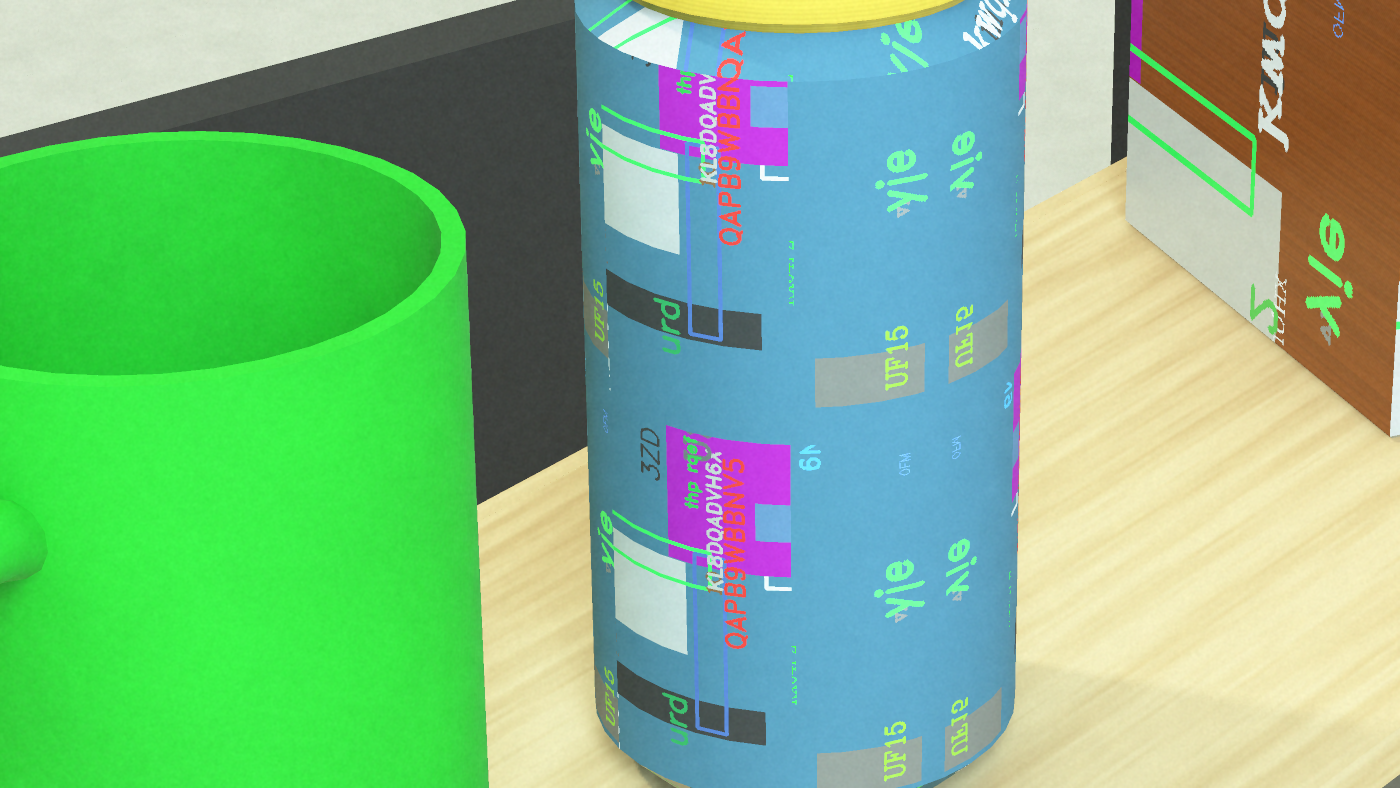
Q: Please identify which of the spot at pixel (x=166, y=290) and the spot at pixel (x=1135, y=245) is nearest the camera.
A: the spot at pixel (x=166, y=290)
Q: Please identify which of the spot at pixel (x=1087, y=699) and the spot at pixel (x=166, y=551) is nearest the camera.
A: the spot at pixel (x=166, y=551)
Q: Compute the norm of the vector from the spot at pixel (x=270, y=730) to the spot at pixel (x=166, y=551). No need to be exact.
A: 28 millimetres
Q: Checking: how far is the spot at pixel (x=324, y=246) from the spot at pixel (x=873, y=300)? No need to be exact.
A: 74 millimetres
